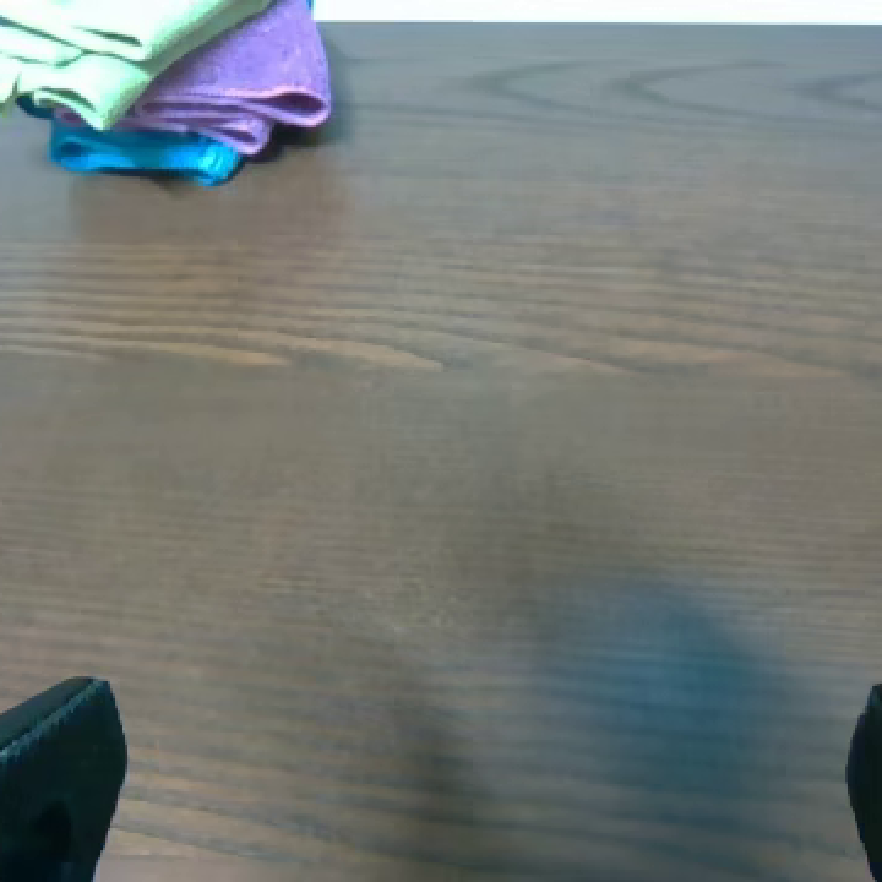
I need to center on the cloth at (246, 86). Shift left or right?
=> left
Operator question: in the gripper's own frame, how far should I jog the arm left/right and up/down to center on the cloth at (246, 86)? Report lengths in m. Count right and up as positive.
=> (-0.113, 0.058)
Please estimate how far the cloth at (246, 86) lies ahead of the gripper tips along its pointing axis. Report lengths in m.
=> 0.348
